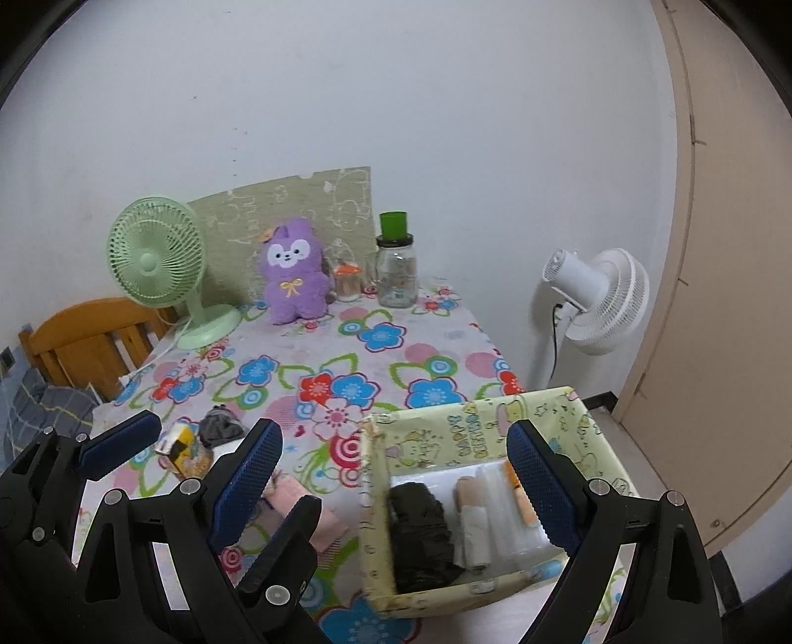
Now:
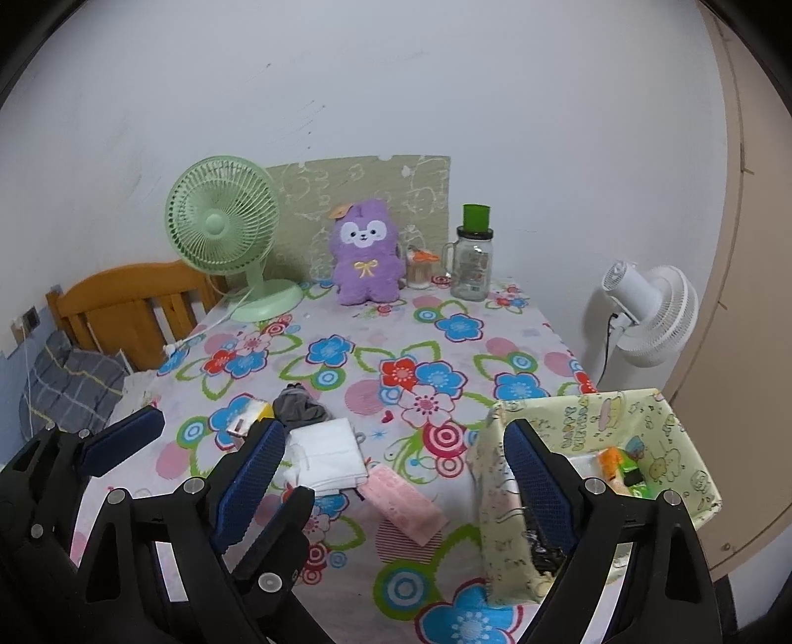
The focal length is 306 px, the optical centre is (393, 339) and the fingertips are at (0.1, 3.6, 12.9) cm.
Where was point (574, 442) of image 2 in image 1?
[473, 449]
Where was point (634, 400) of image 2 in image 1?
[540, 402]
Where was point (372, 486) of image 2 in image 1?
[279, 496]
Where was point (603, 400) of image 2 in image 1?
[495, 406]
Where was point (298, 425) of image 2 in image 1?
[219, 443]
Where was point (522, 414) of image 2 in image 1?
[398, 426]
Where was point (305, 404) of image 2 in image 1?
[224, 424]
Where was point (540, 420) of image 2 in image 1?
[422, 430]
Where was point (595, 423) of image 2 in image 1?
[494, 429]
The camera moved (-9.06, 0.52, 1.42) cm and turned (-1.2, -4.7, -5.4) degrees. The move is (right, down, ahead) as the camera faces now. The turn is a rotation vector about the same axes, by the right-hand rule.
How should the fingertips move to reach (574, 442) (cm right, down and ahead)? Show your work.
Match in image 1: (473, 449)
Lens distortion: too large to triangulate
Depth by eye: about 25.2 cm
Right of the camera: about 17.9 cm
Down from the camera: about 10.2 cm
Offset = (right, down, depth) - fingertips = (17.9, 10.2, 25.2) - (0.1, 3.6, 12.9) = (17.8, 6.6, 12.3) cm
Between the fingers? no
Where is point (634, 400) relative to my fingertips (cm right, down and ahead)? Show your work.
Match in image 1: (540, 402)
Lens distortion: too large to triangulate
Depth by eye: about 22.8 cm
Right of the camera: about 23.8 cm
Down from the camera: about 6.0 cm
Offset = (right, down, depth) - fingertips = (23.8, 6.0, 22.8) - (0.1, 3.6, 12.9) = (23.7, 2.4, 9.9) cm
Between the fingers? no
